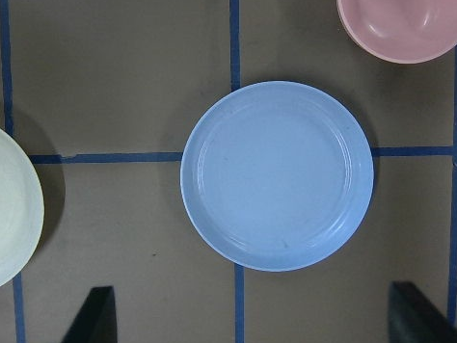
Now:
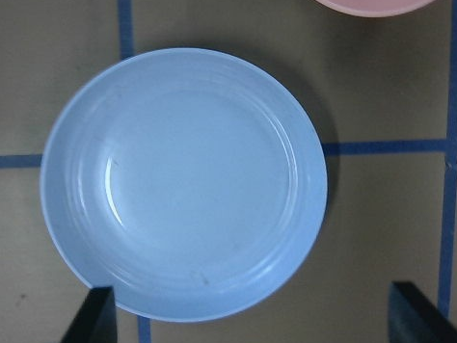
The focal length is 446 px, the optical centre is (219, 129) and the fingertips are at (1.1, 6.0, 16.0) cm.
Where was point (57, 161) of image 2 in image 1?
[190, 157]
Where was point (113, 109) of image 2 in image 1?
[227, 122]
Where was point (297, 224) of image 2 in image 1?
[350, 205]
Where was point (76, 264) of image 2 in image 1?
[201, 228]
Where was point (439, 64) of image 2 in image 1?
[447, 94]
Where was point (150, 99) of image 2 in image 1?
[252, 116]
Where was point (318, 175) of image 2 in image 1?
[366, 170]
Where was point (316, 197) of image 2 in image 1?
[365, 185]
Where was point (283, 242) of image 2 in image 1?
[341, 218]
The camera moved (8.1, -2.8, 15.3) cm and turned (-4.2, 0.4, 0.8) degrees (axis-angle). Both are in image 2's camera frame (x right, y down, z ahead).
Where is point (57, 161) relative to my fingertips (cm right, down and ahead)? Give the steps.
Match in image 1: (190, 157)
Lens distortion: small
With the camera's turn undone = (190, 157) rotated by (4.2, -0.4, -0.8) degrees = (187, 125)
Shift in x = 187 - 57 = 130 px
Pixels from centre = 187 - 219 = -32 px
Depth = (focal length * move right - pixels from centre * move ahead) / shift = (446 * 8.1 - (-32) * 15.3) / 130 = (3612.6 - (-489.6)) / 130 = 4102.2 / 130 = 31.6 cm
Right of the camera = (x - centre x) * depth / focal length = (57 - 219) * 31.6 / 446 = -11.5 cm
Down from the camera = (y - centre y) * depth / focal length = (161 - 129) * 31.6 / 446 = 2.3 cm
From the fingertips = (right, down, depth) - fingertips = (-11.5, 2.3, 31.6) - (1.1, 6.0, 16.0) = (-12.6, -3.7, 15.6) cm
Between the fingers? no
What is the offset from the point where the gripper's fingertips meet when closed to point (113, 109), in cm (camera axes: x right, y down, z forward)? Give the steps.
Match in image 1: (227, 122)
Lens distortion: small
With the camera's turn undone = (227, 122) rotated by (4.2, -0.4, -0.8) degrees = (224, 89)
Shift in x = 224 - 113 = 111 px
Pixels from centre = 224 - 219 = 5 px
Depth = (focal length * move right - pixels from centre * move ahead) / shift = (446 * 8.1 - 5 * 15.3) / 111 = (3612.6 - 76.5) / 111 = 3536.1 / 111 = 31.9 cm
Right of the camera = (x - centre x) * depth / focal length = (113 - 219) * 31.9 / 446 = -7.6 cm
Down from the camera = (y - centre y) * depth / focal length = (109 - 129) * 31.9 / 446 = -1.4 cm
From the fingertips = (right, down, depth) - fingertips = (-7.6, -1.4, 31.9) - (1.1, 6.0, 16.0) = (-8.7, -7.4, 15.9) cm
Between the fingers? no
